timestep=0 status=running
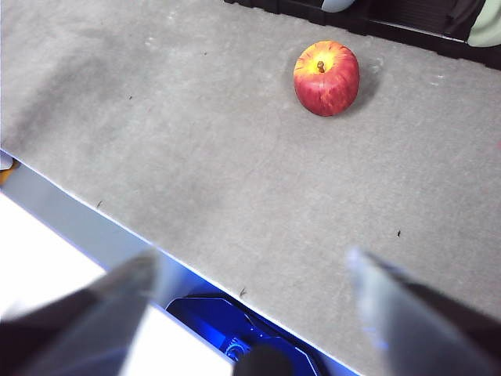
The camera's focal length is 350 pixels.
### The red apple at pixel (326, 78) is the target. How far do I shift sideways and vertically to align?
71mm right, 45mm up.

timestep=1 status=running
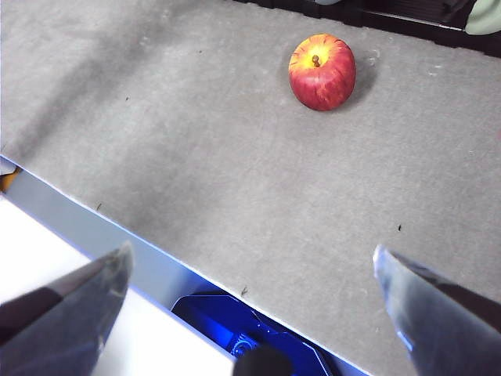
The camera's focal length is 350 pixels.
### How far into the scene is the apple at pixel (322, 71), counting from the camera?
348mm.

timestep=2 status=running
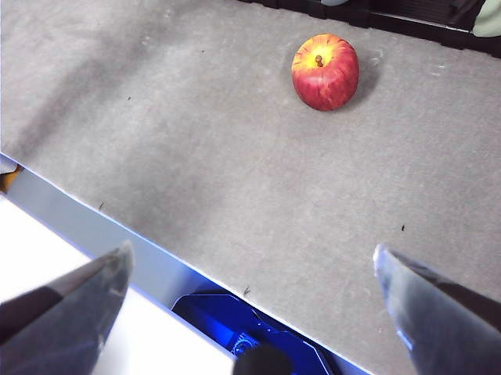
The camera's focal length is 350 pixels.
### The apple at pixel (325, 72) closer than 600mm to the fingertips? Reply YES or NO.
YES.

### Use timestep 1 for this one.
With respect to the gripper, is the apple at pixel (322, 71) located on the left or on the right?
Right.

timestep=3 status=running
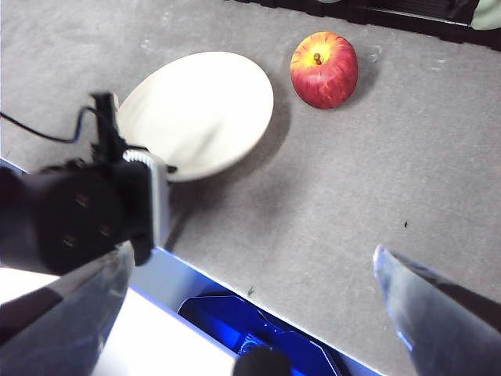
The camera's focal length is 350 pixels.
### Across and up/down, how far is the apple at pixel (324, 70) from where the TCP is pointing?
67mm right, 54mm up.

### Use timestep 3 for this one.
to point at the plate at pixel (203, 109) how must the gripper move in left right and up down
68mm left, 1mm up.

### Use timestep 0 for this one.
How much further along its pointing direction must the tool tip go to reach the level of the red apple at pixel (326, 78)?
253mm.

